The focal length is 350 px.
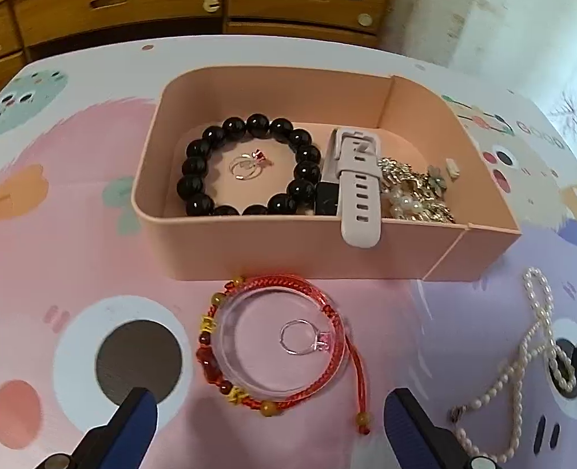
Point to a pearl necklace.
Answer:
[520,365]

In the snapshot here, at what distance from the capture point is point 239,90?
217 mm

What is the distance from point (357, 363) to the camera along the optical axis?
0.146 m

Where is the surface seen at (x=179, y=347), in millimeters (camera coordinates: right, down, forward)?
(-48, 48, 143)

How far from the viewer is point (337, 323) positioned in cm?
15.5

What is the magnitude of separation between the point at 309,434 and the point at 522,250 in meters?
0.190

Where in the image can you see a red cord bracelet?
(325, 371)

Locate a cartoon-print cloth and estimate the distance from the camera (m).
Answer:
[39, 314], 0.142 m

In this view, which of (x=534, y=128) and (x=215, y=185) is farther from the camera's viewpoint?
(x=534, y=128)

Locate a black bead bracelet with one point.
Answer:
(200,170)

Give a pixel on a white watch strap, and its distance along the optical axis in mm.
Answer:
(356, 182), 139 mm

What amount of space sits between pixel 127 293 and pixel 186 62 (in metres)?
0.239

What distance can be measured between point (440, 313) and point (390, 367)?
43 millimetres

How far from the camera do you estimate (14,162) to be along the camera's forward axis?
205 mm

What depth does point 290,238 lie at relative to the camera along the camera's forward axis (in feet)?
0.464

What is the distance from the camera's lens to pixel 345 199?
13.5cm

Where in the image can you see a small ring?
[246,166]

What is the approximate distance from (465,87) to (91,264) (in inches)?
15.94

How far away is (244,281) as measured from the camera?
164 millimetres

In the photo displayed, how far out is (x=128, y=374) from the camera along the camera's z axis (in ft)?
0.435

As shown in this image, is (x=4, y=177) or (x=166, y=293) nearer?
(x=166, y=293)

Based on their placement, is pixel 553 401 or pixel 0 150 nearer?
pixel 553 401

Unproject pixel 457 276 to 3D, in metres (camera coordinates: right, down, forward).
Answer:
(0.093, 0.020, 0.178)
